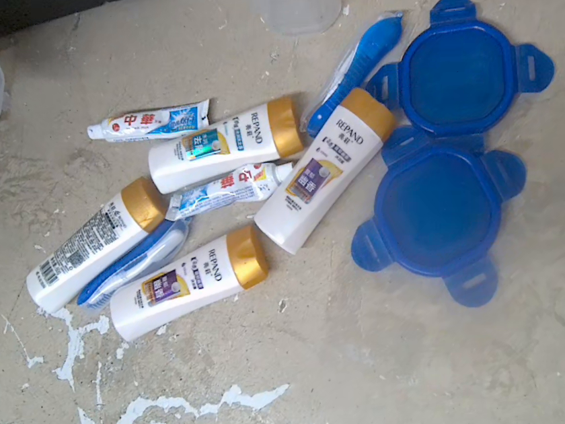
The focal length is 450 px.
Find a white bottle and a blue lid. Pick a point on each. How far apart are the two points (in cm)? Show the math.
White bottle: pixel (356, 130), depth ~ 31.9 cm
Blue lid: pixel (455, 83), depth ~ 32.9 cm
Difference in the image plane ~ 7.9 cm
Depth difference = 32.9 - 31.9 = 1.0 cm
Distance = sqrt(difference in the image plane**2 + depth difference**2) = sqrt(7.9**2 + 1.0**2) = 8.0 cm
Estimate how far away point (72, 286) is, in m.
0.353
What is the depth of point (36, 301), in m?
0.352
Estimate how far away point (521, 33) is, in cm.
33.1
